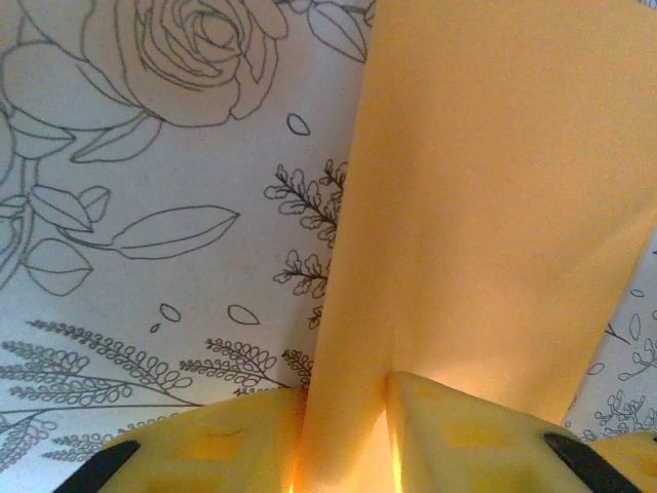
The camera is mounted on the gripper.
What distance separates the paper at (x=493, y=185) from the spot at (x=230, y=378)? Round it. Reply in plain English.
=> 7cm or so.
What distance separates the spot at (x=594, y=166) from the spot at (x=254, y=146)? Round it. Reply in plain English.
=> 8cm or so.
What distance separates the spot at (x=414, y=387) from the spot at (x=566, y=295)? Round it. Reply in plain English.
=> 5cm or so.
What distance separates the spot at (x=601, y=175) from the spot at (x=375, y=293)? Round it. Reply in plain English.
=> 6cm or so.
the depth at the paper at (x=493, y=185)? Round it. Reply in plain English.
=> About 9cm from the camera.
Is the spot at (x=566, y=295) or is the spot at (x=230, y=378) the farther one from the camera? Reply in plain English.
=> The spot at (x=566, y=295) is the farther one.
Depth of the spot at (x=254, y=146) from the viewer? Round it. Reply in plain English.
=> That's 7cm.
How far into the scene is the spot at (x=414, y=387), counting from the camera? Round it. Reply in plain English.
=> Somewhere near 8cm.
